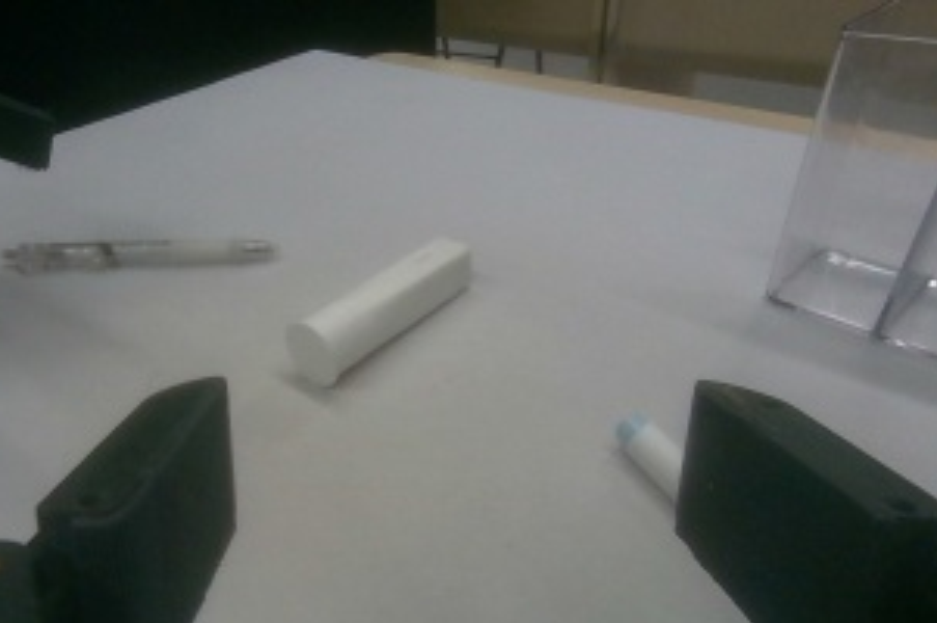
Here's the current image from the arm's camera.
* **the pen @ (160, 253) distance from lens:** 13.5 in.
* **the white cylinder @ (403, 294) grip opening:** 1.0 in.
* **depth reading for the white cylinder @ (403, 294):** 10.5 in.
